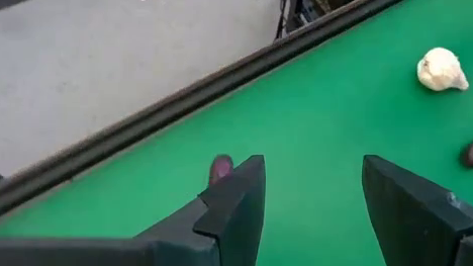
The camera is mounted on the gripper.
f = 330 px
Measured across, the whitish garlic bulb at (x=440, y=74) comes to two inches.
